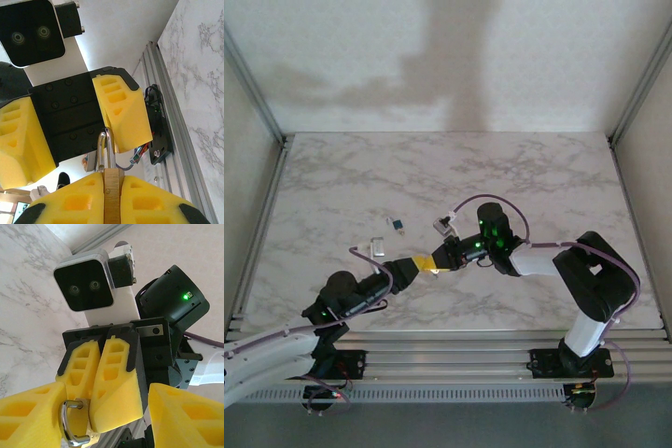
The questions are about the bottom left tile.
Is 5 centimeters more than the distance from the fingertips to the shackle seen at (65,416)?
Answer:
Yep
